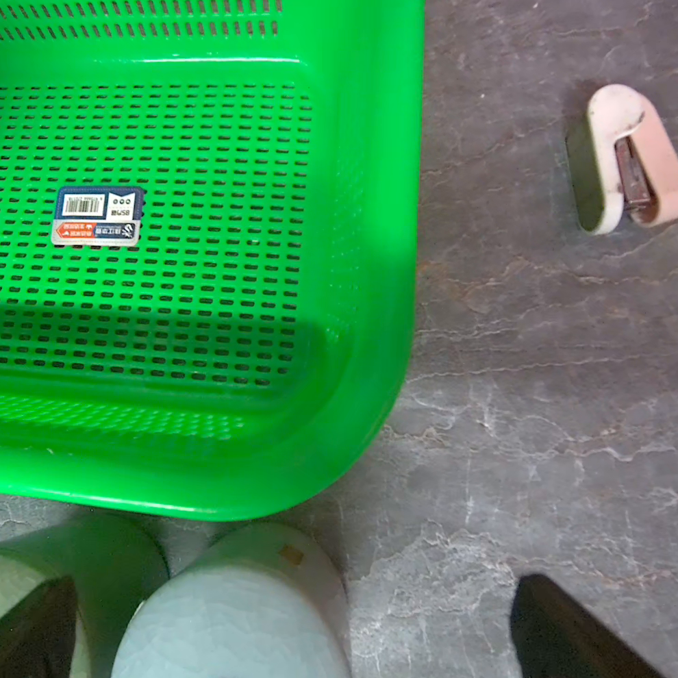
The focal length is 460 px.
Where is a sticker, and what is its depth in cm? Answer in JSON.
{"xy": [100, 213], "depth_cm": 27.6}
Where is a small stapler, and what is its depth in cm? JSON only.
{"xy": [625, 165], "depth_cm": 22.7}
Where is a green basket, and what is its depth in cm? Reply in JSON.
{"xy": [178, 376], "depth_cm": 25.8}
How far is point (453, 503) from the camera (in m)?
0.23
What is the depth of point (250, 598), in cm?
15.0
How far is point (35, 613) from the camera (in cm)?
8.4
